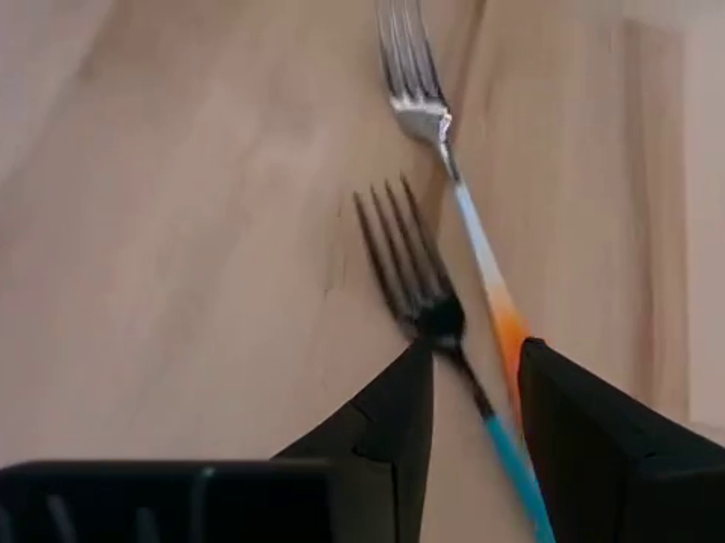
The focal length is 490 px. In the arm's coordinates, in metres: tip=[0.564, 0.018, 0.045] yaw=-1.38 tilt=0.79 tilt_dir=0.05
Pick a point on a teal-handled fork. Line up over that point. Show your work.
Teal-handled fork: at (414, 294)
Going straight down, the gripper lands at: (448, 395)
Gap right in the image ≈ -0.011 m
Gap up in the image ≈ 0.032 m
Image right, in the arm's axes = (cos(yaw), sin(yaw)) = (cos(-1.38), sin(-1.38)) = (0.190, -0.982)
Image up, in the arm's axes = (-sin(yaw), cos(yaw)) = (0.982, 0.190)
Move = gap right × image right + gap up × image up = -0.011 × (0.190, -0.982) + 0.032 × (0.982, 0.190) = (0.029, 0.017) m
New position = tip + move = (0.564, 0.018) + (0.029, 0.017) = (0.593, 0.035) m
Distance to move = √(0.029² + 0.017²) = 0.034 m
Lined up before the move (within 0.02 m)? 0.034 ≥ 0.02, so no
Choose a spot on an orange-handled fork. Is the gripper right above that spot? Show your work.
Orange-handled fork: at (414, 91)
Going straight down, the gripper lands at: (448, 395)
Gap right in the image ≈ -0.014 m
Gap up in the image ≈ 0.115 m
Image right, in the arm's axes = (cos(yaw), sin(yaw)) = (cos(-1.38), sin(-1.38)) = (0.190, -0.982)
Image up, in the arm's axes = (-sin(yaw), cos(yaw)) = (0.982, 0.190)
Move = gap right × image right + gap up × image up = -0.014 × (0.190, -0.982) + 0.115 × (0.982, 0.190) = (0.110, 0.036) m
New position = tip + move = (0.564, 0.018) + (0.110, 0.036) = (0.674, 0.054) m
Distance to move = √(0.110² + 0.036²) = 0.116 m
Lined up (within 0.02 m)? 0.116 ≥ 0.02, so no
